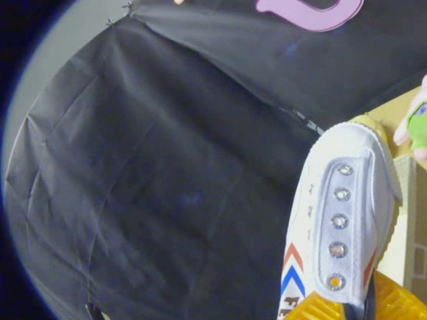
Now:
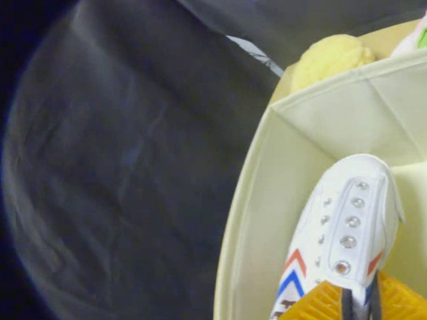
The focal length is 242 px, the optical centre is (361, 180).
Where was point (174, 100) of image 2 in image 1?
[245, 165]
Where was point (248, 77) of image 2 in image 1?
[301, 142]
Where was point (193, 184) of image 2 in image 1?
[266, 228]
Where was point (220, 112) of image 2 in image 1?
[283, 173]
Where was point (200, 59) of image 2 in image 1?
[260, 130]
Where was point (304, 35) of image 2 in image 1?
[340, 106]
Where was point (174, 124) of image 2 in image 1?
[248, 183]
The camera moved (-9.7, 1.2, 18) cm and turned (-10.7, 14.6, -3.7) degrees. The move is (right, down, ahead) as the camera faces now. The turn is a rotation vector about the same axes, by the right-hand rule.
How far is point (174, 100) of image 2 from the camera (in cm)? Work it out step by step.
Same point in image 1: (245, 165)
Lens distortion: too large to triangulate
Estimated depth ≈ 47.0 cm
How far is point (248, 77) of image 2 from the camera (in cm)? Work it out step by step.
Same point in image 1: (301, 142)
Lens distortion: too large to triangulate
Estimated depth ≈ 69.1 cm
